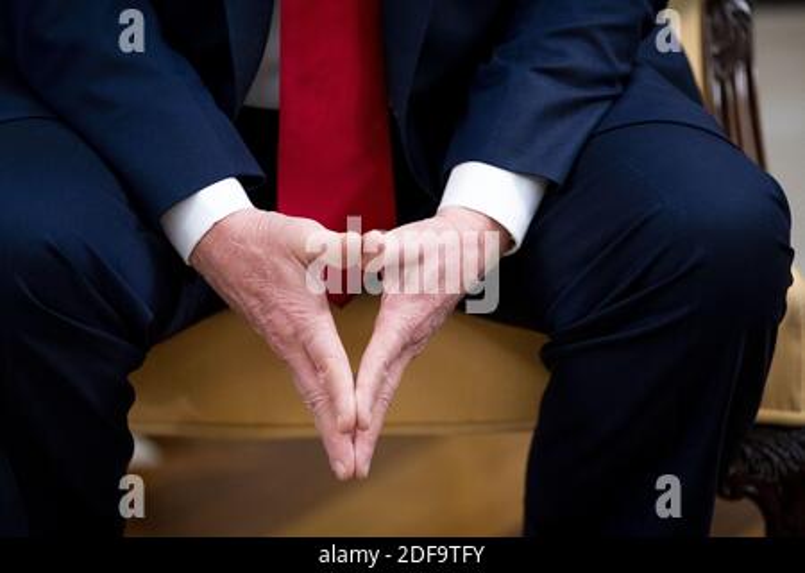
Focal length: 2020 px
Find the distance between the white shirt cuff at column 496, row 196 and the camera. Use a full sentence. In camera coordinates, the white shirt cuff at column 496, row 196 has a depth of 141.3 cm.
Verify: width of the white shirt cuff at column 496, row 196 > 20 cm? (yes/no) no
